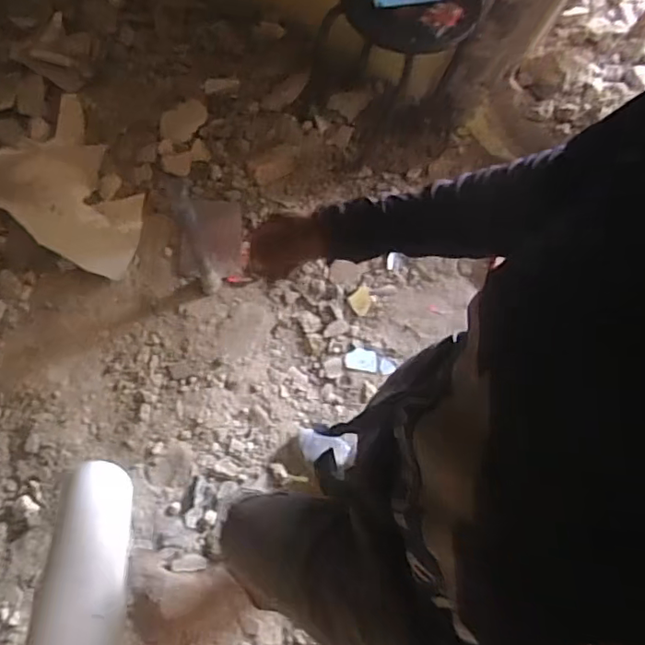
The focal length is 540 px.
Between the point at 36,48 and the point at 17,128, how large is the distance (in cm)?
30.5

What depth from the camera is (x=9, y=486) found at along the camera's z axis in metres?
1.29

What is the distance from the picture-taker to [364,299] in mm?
1574

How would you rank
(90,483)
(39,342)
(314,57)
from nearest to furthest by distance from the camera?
(90,483)
(39,342)
(314,57)

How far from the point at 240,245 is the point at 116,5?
3.163 ft

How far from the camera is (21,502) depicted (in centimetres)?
128.4

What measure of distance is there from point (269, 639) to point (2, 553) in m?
0.66

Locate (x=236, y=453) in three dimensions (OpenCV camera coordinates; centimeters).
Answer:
(-23.3, 33.0, 142.9)

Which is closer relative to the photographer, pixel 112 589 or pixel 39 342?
pixel 112 589

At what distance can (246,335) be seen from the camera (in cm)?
148.6

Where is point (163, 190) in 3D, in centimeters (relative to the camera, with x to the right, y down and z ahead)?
(-46.9, -39.0, 150.9)

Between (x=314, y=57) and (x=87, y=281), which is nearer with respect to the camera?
(x=87, y=281)

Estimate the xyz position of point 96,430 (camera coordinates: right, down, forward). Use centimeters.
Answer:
(-58.0, 27.2, 134.3)

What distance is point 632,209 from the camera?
1.425ft

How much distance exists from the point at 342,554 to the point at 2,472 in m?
1.07

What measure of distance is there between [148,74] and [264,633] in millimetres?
1594

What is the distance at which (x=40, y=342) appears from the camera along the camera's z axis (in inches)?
54.33

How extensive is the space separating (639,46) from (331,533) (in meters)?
1.72

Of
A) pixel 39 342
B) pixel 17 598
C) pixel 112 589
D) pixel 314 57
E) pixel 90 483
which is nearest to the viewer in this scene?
pixel 112 589

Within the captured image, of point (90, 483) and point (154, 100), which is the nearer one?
point (90, 483)

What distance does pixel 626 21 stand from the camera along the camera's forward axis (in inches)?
68.24

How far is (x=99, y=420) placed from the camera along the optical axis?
134.7cm

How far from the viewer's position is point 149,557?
1.31 meters
